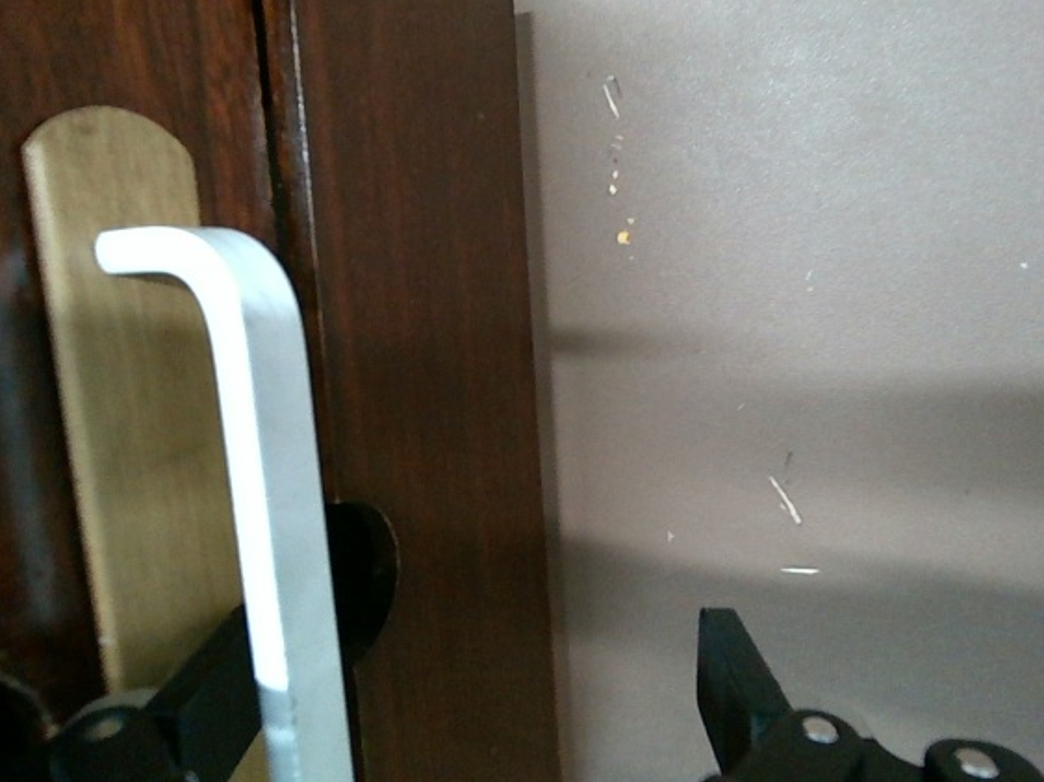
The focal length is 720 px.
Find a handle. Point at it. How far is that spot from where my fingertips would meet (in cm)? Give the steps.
Where the fingertips would meet: pixel (489, 624), depth ≈ 16.4 cm
Handle: pixel (269, 512), depth ≈ 11.5 cm
Forward = object depth - fingertip depth = 11.5 - 16.4 = -4.9 cm
Right of the fingertips ≈ -3.2 cm
Down from the fingertips ≈ -3.6 cm
Straight-line distance = √(forward² + right² + down²) = √((-4.9)² + (-3.2)² + (-3.6)²) = 6.9 cm
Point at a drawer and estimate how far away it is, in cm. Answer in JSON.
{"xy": [121, 269], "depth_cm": 12.0}
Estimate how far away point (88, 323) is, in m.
0.119
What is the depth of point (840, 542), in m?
0.223
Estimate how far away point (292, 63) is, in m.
0.153
